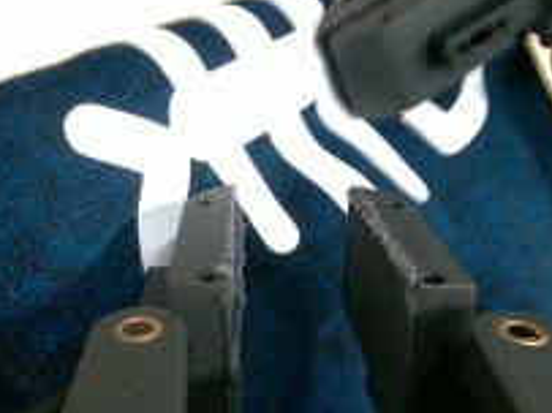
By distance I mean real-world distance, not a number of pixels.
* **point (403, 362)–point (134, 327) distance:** 1.4 inches
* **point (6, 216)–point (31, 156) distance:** 0.4 inches
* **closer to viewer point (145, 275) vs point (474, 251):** Point (145, 275)
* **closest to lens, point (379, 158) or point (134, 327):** Point (134, 327)
